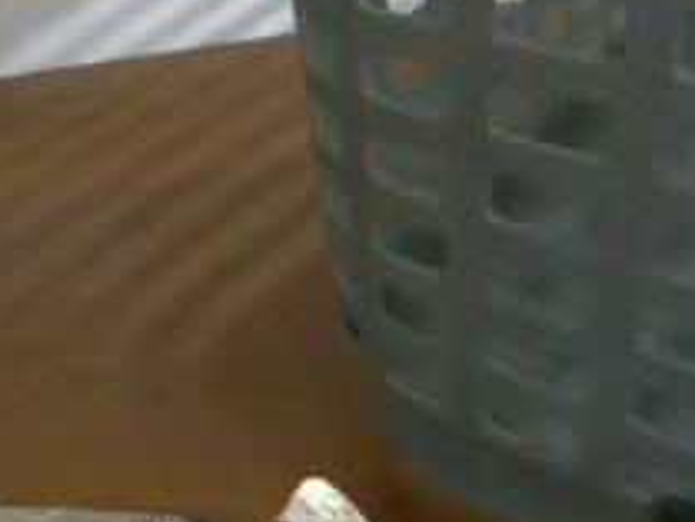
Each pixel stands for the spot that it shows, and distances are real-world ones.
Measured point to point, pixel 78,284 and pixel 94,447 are 10 centimeters apart.
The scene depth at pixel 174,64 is 60 centimeters.
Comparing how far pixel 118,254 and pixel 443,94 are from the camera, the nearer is pixel 443,94.
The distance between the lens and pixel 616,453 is 28 centimeters.
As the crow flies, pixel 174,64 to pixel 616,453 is 39 centimeters.
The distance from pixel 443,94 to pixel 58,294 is 23 centimeters.
